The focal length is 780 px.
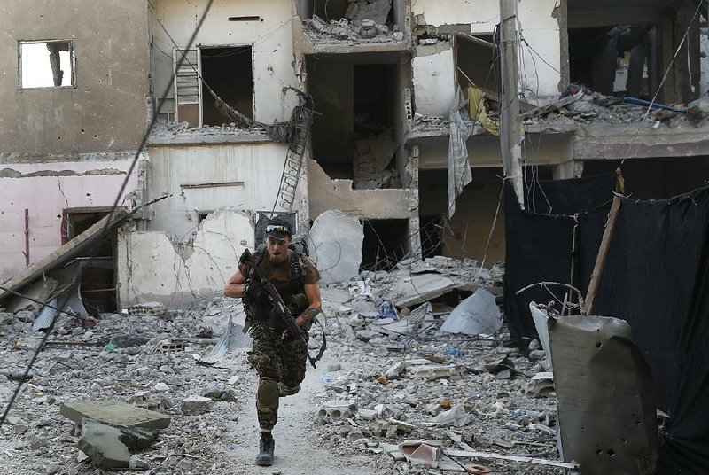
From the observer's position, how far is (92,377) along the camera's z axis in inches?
366

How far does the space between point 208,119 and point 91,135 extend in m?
3.34

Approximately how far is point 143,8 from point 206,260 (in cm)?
613

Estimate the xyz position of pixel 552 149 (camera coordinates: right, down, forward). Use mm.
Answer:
(4618, -2056, 18266)

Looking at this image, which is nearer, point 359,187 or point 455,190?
point 455,190

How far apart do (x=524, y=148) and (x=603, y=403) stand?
46.7 feet

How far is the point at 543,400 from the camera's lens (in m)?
7.02

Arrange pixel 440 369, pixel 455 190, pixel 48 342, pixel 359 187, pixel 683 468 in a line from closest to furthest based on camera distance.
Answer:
pixel 683 468 → pixel 440 369 → pixel 48 342 → pixel 455 190 → pixel 359 187

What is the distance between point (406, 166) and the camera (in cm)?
1858

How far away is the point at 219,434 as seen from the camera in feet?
20.1

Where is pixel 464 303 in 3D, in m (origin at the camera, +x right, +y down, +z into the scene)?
(1.71, 1.03, 12.16)

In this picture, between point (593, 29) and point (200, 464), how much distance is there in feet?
64.2

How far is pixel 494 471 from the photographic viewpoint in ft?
16.2

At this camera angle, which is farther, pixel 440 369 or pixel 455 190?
pixel 455 190

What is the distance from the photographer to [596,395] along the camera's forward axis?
449cm

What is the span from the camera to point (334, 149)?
69.2 feet

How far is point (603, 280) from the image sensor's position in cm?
663

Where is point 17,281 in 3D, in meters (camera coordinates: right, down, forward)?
(-6.81, 0.89, 15.81)

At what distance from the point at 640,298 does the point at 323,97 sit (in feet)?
51.6

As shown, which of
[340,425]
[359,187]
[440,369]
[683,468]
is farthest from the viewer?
[359,187]

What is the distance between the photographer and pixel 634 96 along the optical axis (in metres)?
23.4

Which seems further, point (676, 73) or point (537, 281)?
point (676, 73)

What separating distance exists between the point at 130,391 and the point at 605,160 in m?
14.2
